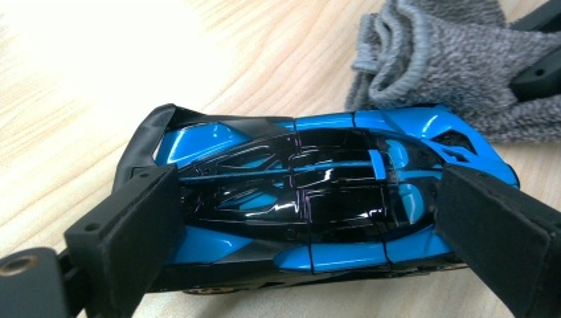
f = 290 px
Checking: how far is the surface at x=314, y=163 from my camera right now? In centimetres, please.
About 9.8 cm

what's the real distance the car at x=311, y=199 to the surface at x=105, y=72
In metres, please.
About 0.151 m

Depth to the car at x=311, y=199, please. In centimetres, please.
About 9.3 cm

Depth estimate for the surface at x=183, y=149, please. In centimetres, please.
About 10.8 cm

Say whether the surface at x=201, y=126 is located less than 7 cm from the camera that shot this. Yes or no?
No

